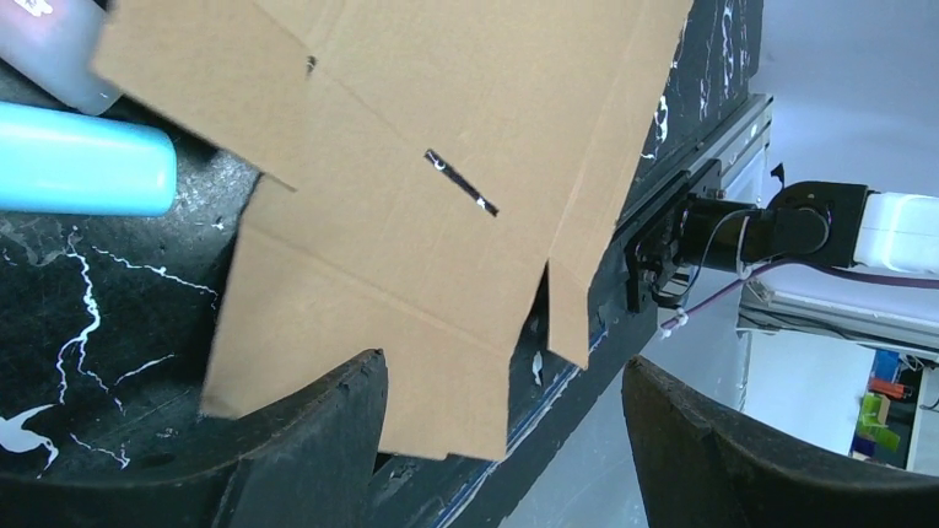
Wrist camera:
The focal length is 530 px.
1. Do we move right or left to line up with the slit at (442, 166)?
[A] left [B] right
[A]
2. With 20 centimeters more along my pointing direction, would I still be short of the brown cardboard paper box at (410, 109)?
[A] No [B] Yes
[A]
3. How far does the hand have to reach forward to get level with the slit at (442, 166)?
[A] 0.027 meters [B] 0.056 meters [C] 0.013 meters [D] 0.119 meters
[D]
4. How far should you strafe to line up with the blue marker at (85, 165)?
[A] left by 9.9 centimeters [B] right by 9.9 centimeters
[A]
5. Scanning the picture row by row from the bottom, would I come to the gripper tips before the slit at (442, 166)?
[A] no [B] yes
[B]
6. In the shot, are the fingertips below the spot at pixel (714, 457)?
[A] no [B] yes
[A]
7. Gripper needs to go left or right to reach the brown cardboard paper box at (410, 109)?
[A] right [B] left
[B]
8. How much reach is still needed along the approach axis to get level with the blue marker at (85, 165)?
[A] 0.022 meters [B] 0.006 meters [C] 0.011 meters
[A]
